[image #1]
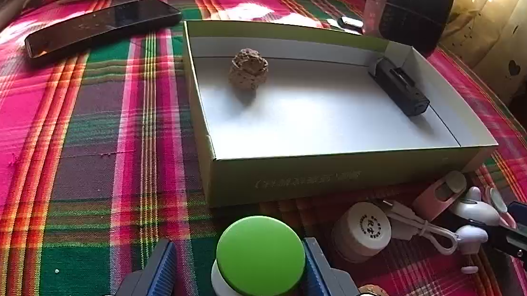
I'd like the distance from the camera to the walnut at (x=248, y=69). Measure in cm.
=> 19.0
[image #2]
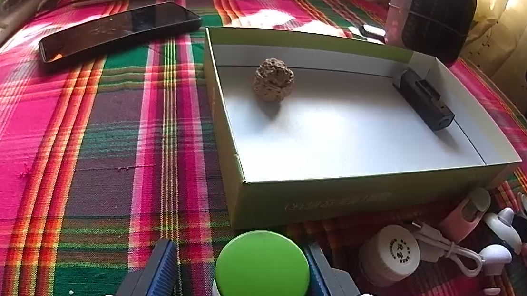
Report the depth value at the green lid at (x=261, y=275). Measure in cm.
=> 9.5
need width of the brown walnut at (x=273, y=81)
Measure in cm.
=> 2.6
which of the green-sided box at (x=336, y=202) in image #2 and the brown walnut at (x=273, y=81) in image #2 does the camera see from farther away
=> brown walnut
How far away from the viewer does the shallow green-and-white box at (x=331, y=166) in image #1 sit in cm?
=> 13.5
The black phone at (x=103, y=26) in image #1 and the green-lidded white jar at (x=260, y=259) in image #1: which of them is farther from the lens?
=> black phone
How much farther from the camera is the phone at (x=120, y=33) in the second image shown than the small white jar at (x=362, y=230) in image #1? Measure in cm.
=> 10.6
